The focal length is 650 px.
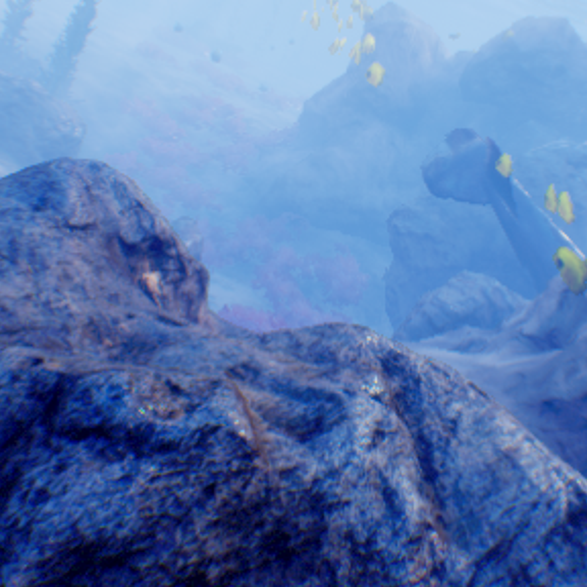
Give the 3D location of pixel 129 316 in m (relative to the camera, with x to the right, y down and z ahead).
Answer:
(-1.04, 0.10, 4.54)

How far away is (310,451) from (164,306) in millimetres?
2501

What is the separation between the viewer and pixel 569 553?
379 centimetres

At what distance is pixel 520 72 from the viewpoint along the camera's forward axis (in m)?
20.6

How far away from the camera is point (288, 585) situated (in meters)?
3.09

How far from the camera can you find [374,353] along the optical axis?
4.49 metres

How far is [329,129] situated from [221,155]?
14.2 feet

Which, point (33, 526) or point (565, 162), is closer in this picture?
point (33, 526)

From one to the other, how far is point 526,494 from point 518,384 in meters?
3.89

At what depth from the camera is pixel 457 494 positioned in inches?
151

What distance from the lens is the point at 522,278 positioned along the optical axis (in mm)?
15576

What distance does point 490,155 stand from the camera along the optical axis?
13.2 metres

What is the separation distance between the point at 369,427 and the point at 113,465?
1385mm

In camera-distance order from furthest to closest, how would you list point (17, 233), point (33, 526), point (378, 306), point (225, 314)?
1. point (378, 306)
2. point (225, 314)
3. point (17, 233)
4. point (33, 526)

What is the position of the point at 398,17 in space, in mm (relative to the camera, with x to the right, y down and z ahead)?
(4164, -11001, 24136)

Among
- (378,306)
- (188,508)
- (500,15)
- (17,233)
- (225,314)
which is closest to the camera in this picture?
(188,508)

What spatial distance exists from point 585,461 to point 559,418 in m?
0.61

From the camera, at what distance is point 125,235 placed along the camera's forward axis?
17.6 ft

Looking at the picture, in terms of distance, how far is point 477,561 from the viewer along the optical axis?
3652mm

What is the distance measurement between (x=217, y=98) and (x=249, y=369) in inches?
1056

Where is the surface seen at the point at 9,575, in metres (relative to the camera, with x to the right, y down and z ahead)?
(-0.92, 0.89, 2.54)

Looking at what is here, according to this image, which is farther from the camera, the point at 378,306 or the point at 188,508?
the point at 378,306

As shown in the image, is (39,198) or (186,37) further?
(186,37)
